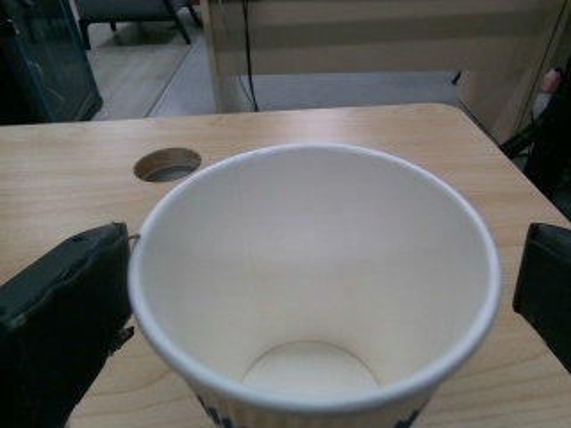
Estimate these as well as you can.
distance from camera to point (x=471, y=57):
136.4 cm
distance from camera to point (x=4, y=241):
22.9 cm
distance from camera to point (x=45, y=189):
27.0 cm
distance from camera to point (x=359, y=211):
12.2 cm
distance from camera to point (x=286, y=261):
13.5 cm
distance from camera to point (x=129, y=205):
25.2 cm
